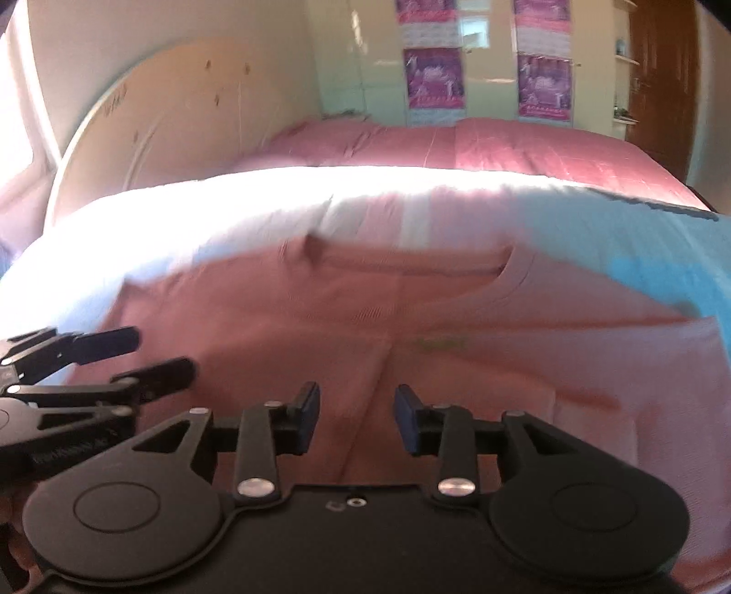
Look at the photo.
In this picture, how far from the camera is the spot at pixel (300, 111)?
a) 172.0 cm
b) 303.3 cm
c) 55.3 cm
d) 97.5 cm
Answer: a)
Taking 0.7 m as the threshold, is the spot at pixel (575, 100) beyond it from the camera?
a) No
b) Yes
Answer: b)
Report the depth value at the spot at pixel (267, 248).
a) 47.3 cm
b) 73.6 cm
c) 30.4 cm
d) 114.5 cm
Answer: c)
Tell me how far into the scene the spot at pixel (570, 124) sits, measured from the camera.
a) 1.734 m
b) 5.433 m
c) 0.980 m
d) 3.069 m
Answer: a)
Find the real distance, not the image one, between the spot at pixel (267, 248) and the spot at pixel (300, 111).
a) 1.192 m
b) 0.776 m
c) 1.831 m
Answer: c)
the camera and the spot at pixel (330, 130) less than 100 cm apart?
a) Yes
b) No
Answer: b)
